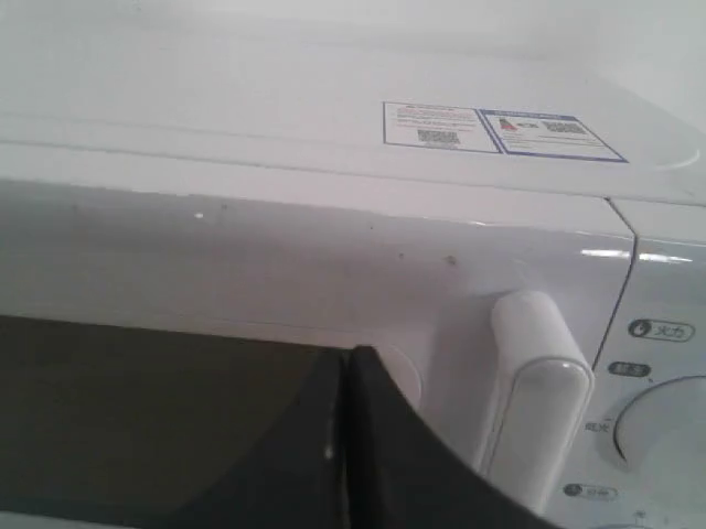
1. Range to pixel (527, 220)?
15.6 cm.
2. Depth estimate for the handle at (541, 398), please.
13.8 cm.
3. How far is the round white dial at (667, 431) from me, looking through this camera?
17.1 cm.
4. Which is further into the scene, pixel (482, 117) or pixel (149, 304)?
Pixel (482, 117).
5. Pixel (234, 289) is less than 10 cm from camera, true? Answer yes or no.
No.
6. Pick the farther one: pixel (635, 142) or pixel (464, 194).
Pixel (635, 142).
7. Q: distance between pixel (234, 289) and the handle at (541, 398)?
9.2 cm.
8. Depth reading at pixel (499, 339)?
15.0 cm.
